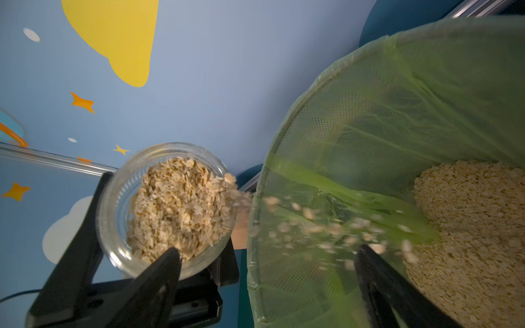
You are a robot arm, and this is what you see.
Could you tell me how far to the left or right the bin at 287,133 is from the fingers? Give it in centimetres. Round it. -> 3 to the right
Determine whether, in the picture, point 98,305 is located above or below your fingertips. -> Below
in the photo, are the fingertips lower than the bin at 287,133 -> Yes
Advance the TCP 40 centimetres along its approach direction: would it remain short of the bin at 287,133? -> No
